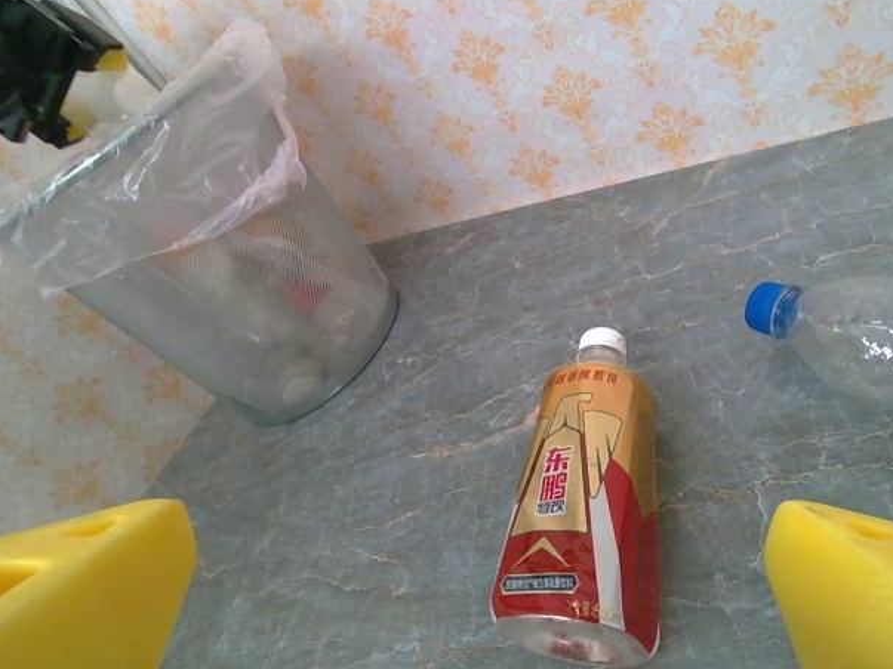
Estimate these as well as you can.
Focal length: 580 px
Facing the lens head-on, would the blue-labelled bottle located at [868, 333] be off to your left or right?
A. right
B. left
B. left
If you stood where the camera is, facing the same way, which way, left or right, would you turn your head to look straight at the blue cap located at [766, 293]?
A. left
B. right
B. right
